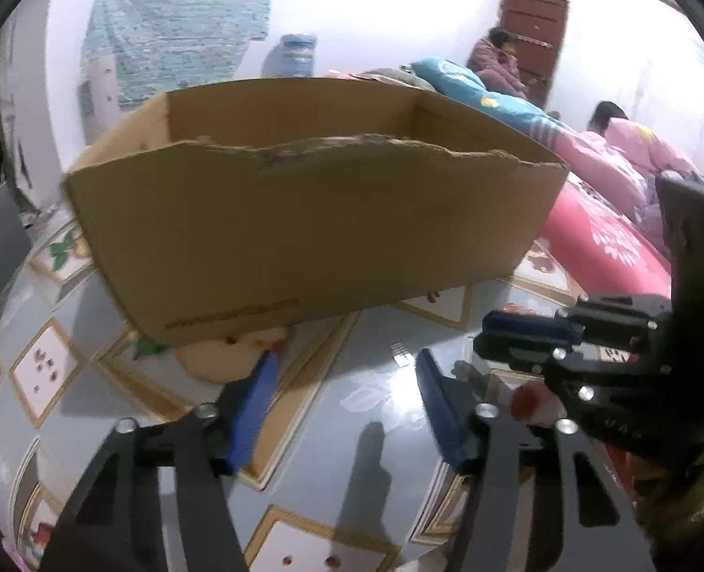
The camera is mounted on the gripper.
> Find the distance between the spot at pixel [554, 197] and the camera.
6.9 in
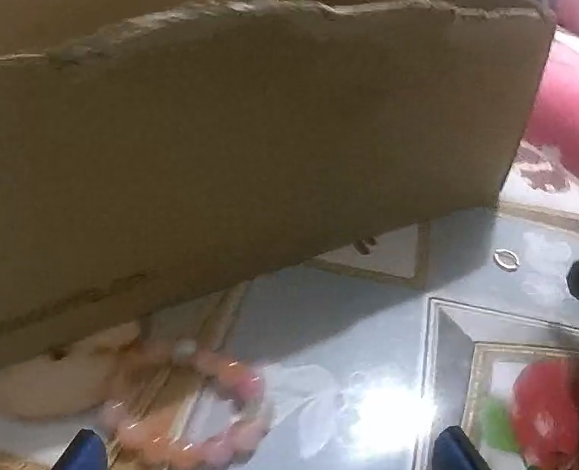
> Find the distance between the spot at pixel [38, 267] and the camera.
5.3 in
